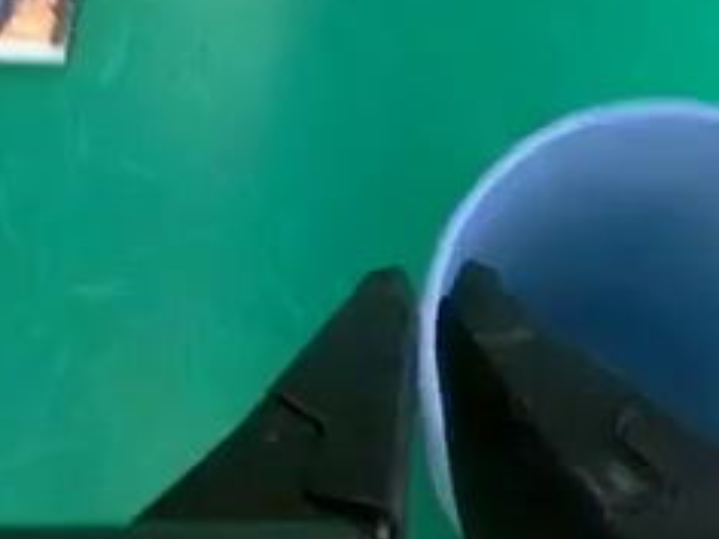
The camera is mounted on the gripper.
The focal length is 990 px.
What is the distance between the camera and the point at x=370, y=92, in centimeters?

It's 29.2 centimeters away.

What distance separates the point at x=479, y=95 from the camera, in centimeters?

Estimated at 29.4 centimeters.

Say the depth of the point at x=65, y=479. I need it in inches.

Maybe 10.2 inches.

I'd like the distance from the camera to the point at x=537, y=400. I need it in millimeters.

Around 76 millimeters.

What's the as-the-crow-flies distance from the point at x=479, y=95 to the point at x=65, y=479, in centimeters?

It comes to 15.7 centimeters.

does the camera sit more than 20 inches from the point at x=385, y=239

No.

